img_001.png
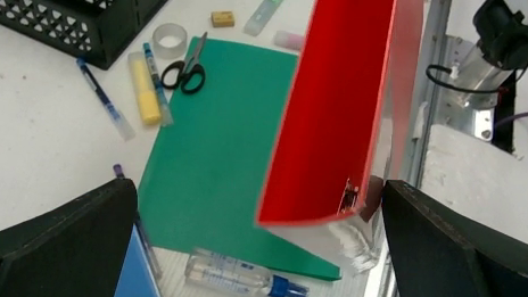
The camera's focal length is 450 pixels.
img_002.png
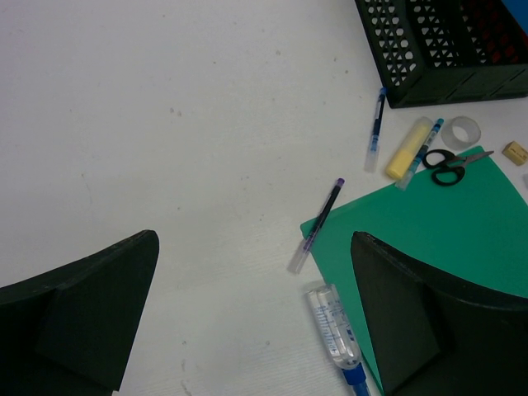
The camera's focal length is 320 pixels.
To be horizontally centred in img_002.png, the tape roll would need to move left.
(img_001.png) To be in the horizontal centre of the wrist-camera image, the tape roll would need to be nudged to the right.
